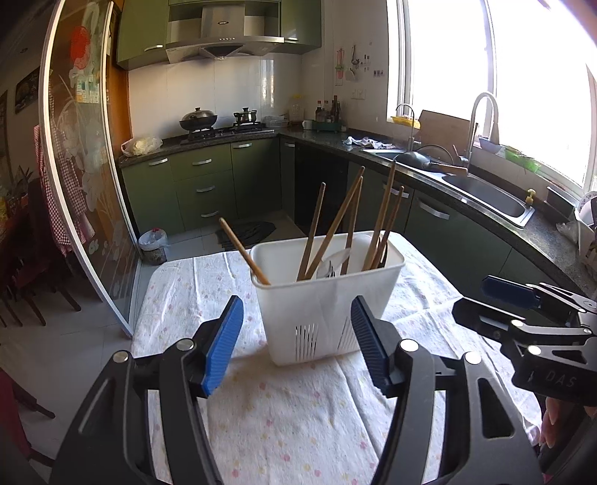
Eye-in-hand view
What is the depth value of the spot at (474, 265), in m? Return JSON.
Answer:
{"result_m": 0.554}
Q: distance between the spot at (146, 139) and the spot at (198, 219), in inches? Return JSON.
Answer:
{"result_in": 31.7}
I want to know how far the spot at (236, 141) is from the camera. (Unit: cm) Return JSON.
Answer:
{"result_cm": 156.4}
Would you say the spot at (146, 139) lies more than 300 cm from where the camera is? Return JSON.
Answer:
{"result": false}
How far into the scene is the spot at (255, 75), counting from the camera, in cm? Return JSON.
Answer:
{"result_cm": 176.4}
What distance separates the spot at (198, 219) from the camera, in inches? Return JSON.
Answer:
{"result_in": 69.5}
